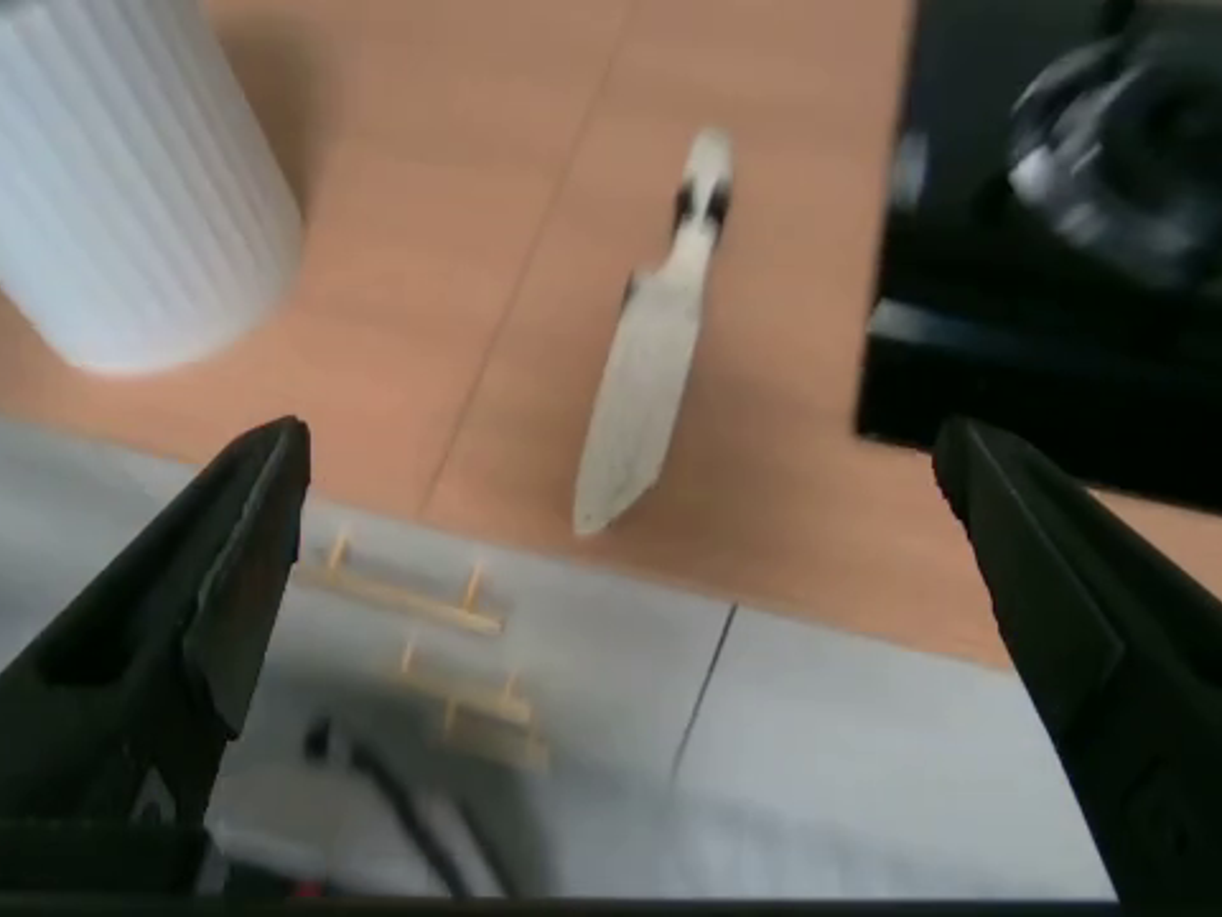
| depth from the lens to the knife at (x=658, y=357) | 43 cm |
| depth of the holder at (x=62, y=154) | 33 cm |
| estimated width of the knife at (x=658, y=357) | 4 cm |
